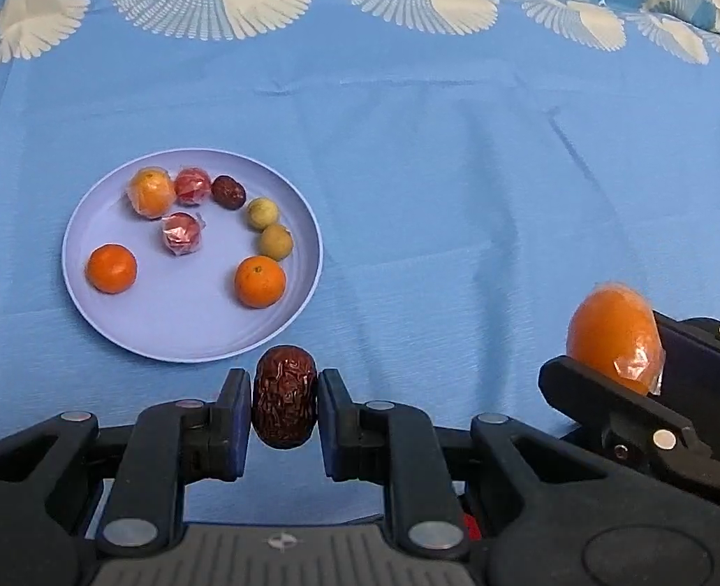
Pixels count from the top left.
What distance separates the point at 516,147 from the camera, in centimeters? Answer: 54.5cm
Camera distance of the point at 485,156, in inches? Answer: 20.7in
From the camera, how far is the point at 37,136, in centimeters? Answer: 41.9cm
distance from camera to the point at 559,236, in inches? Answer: 19.2in
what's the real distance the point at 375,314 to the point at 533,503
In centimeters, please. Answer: 33.7cm
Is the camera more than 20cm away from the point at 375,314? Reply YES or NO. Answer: YES
